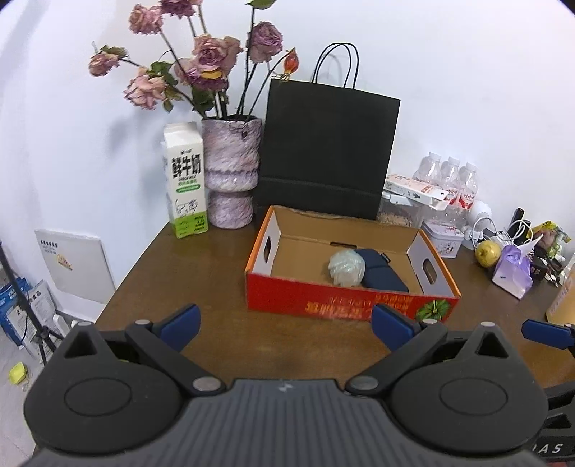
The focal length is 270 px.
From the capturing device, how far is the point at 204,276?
1.448 ft

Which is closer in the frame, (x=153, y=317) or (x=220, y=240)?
(x=153, y=317)

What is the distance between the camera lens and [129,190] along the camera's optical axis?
2.175 feet

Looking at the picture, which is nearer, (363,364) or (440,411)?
(440,411)

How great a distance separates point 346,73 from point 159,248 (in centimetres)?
54.9

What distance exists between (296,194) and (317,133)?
0.131 meters

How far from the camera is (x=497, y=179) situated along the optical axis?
586 mm

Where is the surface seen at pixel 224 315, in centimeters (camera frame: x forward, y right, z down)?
(37.2, -8.9, 11.0)

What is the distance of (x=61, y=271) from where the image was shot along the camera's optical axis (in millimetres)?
834

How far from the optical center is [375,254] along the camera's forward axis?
49.1 centimetres

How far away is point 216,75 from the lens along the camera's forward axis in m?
0.345

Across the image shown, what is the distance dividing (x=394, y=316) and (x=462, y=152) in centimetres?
66.6

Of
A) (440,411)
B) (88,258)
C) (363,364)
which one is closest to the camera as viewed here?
(440,411)

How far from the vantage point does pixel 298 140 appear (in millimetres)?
486

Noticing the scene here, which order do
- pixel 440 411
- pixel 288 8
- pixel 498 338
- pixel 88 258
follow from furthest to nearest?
pixel 88 258, pixel 288 8, pixel 498 338, pixel 440 411

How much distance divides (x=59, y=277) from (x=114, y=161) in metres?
0.690

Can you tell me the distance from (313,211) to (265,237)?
5.67 inches

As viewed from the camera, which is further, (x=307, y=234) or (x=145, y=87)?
(x=307, y=234)

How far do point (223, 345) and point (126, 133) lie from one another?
0.597 metres

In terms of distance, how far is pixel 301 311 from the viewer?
37.5cm

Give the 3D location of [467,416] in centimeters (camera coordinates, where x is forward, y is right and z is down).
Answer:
(3.9, 4.0, 3.9)

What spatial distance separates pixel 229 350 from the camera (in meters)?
0.320

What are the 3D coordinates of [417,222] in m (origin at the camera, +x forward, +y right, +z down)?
(0.601, 0.321, -0.042)
